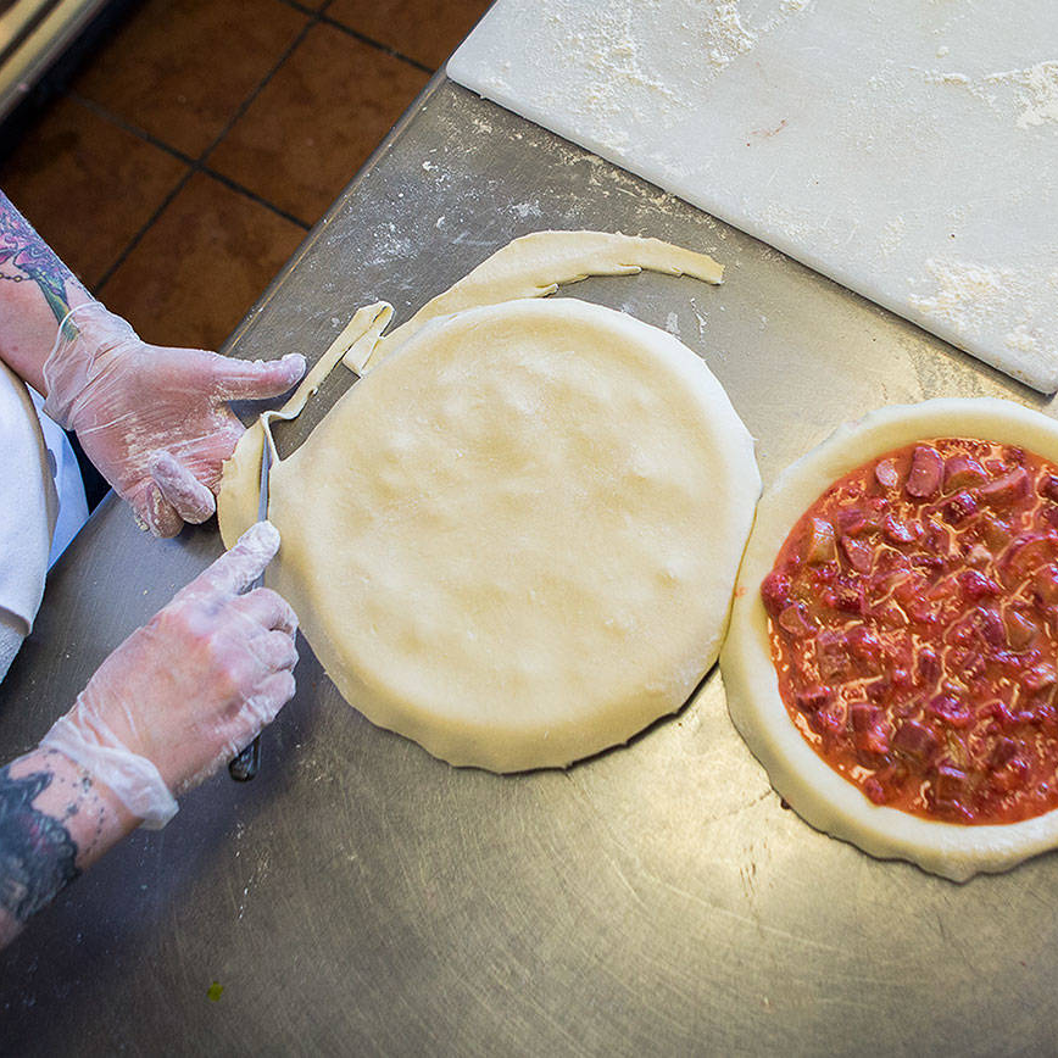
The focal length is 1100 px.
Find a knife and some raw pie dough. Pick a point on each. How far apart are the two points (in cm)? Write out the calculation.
Knife: pixel (249, 756), depth ≈ 60.2 cm
Raw pie dough: pixel (517, 532), depth ≈ 60.9 cm
Offset across the image ≈ 19.2 cm
Depth offset = 60.9 − 60.2 = 0.7 cm
Total distance = √(offset across the image² + depth offset²) = √(19.2² + 0.7²) = 19.2 cm
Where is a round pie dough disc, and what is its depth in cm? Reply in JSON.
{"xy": [892, 822], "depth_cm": 54.8}
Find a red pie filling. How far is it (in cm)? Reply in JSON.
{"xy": [965, 631], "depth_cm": 55.7}
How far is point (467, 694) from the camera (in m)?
0.586
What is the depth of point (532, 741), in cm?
57.9
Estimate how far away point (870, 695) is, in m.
0.560
